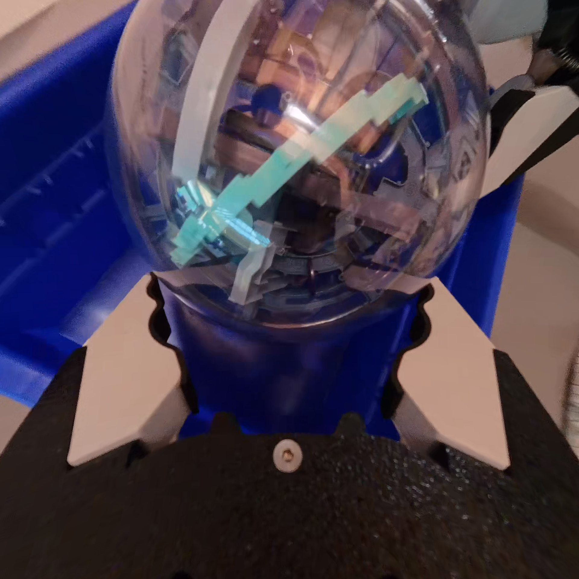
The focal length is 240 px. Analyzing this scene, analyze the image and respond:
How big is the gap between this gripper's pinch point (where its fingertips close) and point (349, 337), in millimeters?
94

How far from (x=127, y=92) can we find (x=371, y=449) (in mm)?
111

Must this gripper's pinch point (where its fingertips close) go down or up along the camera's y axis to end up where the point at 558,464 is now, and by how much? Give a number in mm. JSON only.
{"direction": "down", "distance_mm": 52}

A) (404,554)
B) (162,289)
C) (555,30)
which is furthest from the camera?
(162,289)

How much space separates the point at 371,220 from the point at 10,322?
17.7 centimetres

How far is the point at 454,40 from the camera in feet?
0.23

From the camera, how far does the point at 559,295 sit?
0.31 meters

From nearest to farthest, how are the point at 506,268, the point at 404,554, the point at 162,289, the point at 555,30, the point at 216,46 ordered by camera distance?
the point at 404,554, the point at 216,46, the point at 555,30, the point at 162,289, the point at 506,268

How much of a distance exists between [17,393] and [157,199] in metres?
0.11

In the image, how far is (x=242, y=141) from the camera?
64 millimetres

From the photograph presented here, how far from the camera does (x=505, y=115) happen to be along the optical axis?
11.5cm

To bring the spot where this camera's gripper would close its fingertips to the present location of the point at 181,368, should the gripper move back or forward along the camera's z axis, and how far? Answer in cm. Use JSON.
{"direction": "back", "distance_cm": 8.0}

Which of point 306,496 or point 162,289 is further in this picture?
point 162,289

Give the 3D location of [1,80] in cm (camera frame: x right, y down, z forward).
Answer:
(-9.4, -6.8, 7.9)

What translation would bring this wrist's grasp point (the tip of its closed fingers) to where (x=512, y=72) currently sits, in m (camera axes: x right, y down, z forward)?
(0.361, -0.336, 0.240)

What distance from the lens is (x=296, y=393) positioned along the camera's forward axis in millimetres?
185

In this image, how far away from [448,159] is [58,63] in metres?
0.14

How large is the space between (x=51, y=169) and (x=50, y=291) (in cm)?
6.9

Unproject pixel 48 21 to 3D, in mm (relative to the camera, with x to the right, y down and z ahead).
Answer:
(-83, -92, 84)

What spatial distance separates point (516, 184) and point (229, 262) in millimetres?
189

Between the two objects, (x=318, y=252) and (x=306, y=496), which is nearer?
(x=306, y=496)

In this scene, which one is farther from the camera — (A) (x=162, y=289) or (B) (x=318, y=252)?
(A) (x=162, y=289)

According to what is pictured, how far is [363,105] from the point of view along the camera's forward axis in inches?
2.51

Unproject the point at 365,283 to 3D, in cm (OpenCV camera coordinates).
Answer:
(2.7, -0.2, 8.5)

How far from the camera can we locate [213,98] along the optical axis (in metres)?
0.06

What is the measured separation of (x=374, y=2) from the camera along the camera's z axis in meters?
0.06

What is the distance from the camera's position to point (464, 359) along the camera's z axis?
0.250 ft
